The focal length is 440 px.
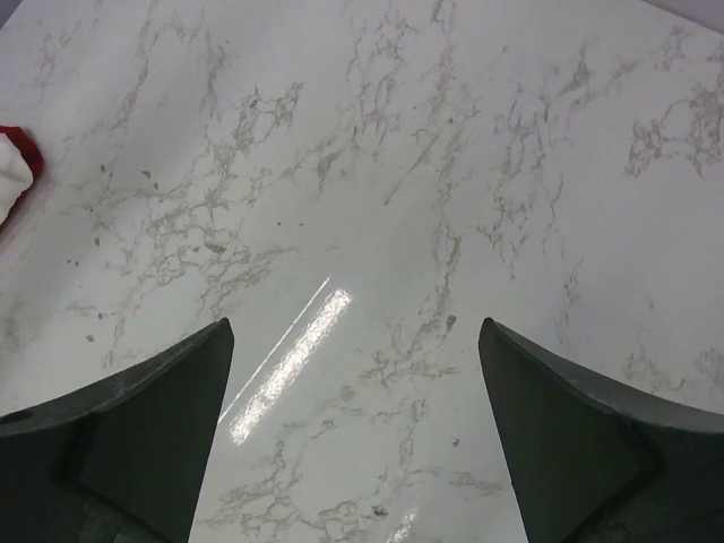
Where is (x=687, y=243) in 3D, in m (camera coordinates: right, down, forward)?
(0.249, -0.022, 0.333)

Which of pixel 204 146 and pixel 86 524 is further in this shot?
pixel 204 146

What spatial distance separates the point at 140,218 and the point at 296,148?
187 millimetres

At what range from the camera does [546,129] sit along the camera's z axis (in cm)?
37.5

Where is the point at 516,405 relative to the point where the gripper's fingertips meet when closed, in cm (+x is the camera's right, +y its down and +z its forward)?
(4.4, 1.5, -3.1)

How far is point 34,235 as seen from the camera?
505mm

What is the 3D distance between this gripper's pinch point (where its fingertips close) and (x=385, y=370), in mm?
235

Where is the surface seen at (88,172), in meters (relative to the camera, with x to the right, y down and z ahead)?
(-0.310, -0.114, 0.500)

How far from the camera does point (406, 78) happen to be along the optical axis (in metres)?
0.418

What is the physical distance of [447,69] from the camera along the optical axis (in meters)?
0.409

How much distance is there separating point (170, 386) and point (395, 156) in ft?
1.118

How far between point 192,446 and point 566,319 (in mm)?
309

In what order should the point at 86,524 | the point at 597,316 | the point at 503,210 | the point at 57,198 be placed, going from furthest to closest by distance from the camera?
the point at 57,198, the point at 503,210, the point at 597,316, the point at 86,524

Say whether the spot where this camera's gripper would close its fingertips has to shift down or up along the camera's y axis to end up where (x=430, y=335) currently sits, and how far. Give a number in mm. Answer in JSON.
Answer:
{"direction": "down", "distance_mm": 32}

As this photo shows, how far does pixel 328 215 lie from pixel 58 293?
319 mm

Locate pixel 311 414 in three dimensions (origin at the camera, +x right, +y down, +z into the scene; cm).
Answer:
(-4.2, 12.3, 38.4)

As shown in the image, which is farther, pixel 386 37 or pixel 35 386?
pixel 35 386

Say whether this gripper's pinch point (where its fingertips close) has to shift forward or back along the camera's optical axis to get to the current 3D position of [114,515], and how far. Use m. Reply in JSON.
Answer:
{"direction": "back", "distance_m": 0.069}

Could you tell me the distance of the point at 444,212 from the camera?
386mm

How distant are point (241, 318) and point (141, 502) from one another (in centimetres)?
33.5

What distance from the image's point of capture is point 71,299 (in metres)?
0.474

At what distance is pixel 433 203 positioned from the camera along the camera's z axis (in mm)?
389

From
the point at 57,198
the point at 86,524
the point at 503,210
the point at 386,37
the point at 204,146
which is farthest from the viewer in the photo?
the point at 57,198

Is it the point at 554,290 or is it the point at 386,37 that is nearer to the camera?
the point at 554,290

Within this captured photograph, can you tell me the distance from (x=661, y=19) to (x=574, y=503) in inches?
17.12

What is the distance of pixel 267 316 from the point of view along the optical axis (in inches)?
16.18

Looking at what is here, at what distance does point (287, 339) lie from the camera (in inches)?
15.81
